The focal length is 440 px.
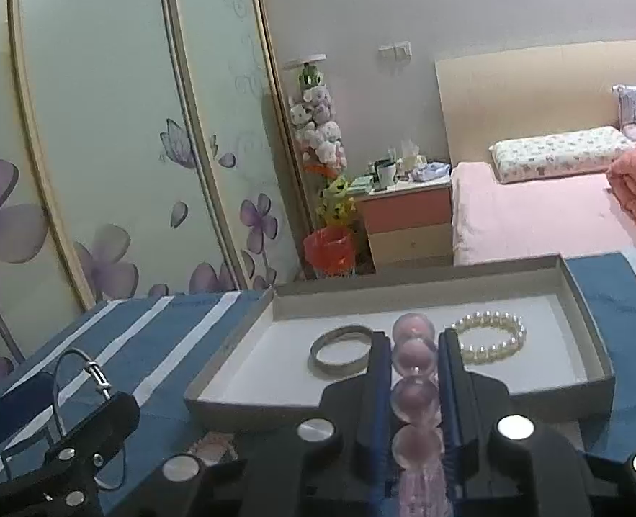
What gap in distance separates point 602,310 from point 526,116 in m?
1.935

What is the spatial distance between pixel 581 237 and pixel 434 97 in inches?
50.51

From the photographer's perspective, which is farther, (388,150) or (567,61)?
(388,150)

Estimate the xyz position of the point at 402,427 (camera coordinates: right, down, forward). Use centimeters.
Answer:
(2.1, 4.6, 11.1)

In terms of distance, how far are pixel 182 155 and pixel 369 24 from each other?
4.040 ft

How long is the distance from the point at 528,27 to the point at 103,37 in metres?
1.928

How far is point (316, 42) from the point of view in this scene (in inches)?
86.17

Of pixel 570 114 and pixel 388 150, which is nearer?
pixel 570 114

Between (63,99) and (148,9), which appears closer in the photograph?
(63,99)

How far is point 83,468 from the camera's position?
131 mm

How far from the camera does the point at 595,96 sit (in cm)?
177.8

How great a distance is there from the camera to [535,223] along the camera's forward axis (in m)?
1.280

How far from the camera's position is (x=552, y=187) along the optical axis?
1.520 meters

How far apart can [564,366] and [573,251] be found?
0.926 metres

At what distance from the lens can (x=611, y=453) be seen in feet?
0.671

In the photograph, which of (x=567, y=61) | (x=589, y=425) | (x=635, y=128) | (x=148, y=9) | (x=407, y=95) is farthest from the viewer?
(x=407, y=95)

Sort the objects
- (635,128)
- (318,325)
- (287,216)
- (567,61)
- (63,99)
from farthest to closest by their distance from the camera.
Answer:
1. (287,216)
2. (567,61)
3. (635,128)
4. (63,99)
5. (318,325)

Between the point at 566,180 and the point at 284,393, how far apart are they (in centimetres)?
162.8

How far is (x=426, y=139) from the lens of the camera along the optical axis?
2.216 m

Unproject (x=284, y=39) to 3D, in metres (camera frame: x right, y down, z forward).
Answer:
(-0.232, -1.187, 2.232)

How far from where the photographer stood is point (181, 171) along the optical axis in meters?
1.585

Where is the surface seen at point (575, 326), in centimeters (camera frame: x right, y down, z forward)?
(21.0, 6.0, 31.8)

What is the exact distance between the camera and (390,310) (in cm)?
45.2
